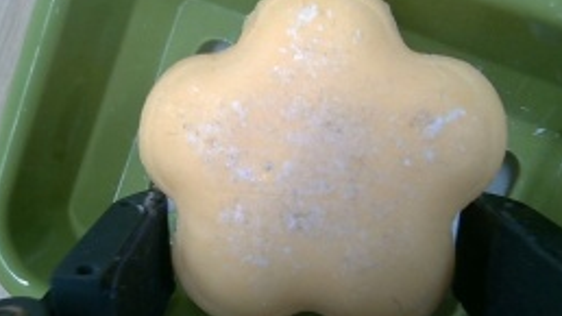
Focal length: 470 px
For a 30 mm opening, is the flower-shaped orange soap narrow enough? Reply YES or NO.
=> NO
At what distance from the camera does the flower-shaped orange soap appear (millimeters)?
=> 68 mm
